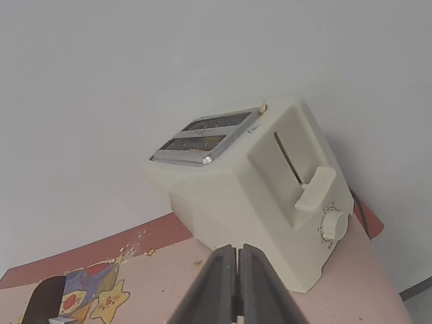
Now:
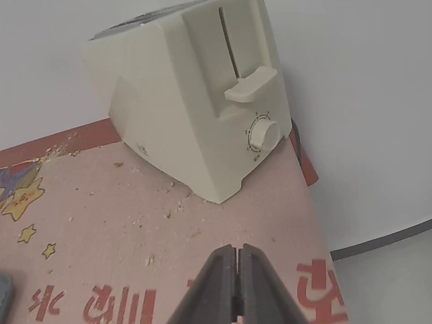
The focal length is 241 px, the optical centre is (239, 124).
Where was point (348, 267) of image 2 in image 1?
[430, 298]
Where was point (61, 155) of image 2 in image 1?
[137, 255]
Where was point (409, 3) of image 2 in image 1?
[429, 38]
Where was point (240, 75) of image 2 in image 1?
[303, 181]
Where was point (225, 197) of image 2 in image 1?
[309, 286]
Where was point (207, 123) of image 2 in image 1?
[285, 235]
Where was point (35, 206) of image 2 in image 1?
[124, 310]
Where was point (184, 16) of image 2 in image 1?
[250, 156]
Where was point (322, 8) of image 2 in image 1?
[351, 71]
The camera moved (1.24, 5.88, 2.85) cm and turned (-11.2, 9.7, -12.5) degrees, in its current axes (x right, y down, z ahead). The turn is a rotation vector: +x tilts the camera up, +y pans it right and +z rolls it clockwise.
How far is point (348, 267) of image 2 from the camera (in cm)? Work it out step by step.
Same point in image 1: (430, 298)
Lens distortion: too large to triangulate
Estimated depth ≈ 77.1 cm
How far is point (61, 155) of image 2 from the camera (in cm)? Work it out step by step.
Same point in image 1: (137, 255)
Lens distortion: too large to triangulate
Estimated depth ≈ 36.4 cm
